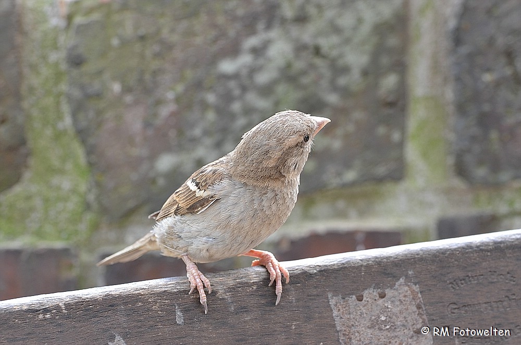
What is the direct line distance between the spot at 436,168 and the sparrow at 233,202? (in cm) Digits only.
15.0
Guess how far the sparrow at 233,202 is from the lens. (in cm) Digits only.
45.4
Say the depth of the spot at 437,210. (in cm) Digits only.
54.8
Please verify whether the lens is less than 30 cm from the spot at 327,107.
no
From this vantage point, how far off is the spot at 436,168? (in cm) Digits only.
54.4
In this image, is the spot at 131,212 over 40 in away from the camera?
no
